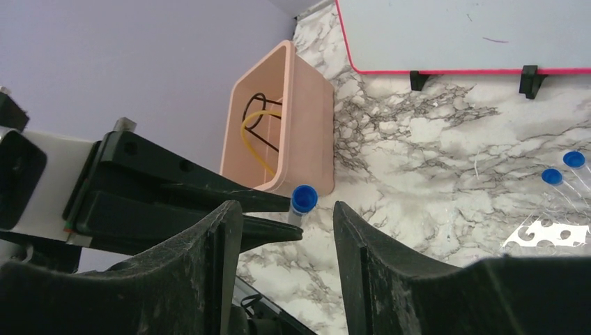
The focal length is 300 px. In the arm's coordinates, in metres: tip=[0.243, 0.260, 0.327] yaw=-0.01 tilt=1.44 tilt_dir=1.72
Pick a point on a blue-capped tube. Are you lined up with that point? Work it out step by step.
Blue-capped tube: at (304, 195)
Where the gripper would land, going straight down: (508, 273)
Offset right in the image ≈ 0.003 m
Offset up in the image ≈ 0.008 m
Image right, in the arm's axes = (cos(yaw), sin(yaw)) = (cos(-0.01), sin(-0.01)) = (1.000, -0.010)
Image up, in the arm's axes = (-sin(yaw), cos(yaw)) = (0.010, 1.000)
Move = offset right × image right + offset up × image up = 0.003 × (1.000, -0.010) + 0.008 × (0.010, 1.000) = (0.003, 0.008) m
New position = tip + move = (0.243, 0.260) + (0.003, 0.008) = (0.246, 0.268) m
Length of the move = √(0.003² + 0.008²) = 0.009 m
Lined up (within 0.02 m)? 0.009 < 0.02, so yes
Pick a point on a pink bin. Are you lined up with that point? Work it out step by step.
Pink bin: at (296, 164)
Where the gripper would land, going straight down: (508, 273)
Offset right in the image ≈ -0.221 m
Offset up in the image ≈ 0.187 m
Image right, in the arm's axes = (cos(yaw), sin(yaw)) = (cos(-0.01), sin(-0.01)) = (1.000, -0.010)
Image up, in the arm's axes = (-sin(yaw), cos(yaw)) = (0.010, 1.000)
Move = offset right × image right + offset up × image up = -0.221 × (1.000, -0.010) + 0.187 × (0.010, 1.000) = (-0.219, 0.189) m
New position = tip + move = (0.243, 0.260) + (-0.219, 0.189) = (0.024, 0.449) m
Length of the move = √((-0.219)² + 0.189²) = 0.289 m
Lined up (within 0.02 m)? 0.289 ≥ 0.02, so no
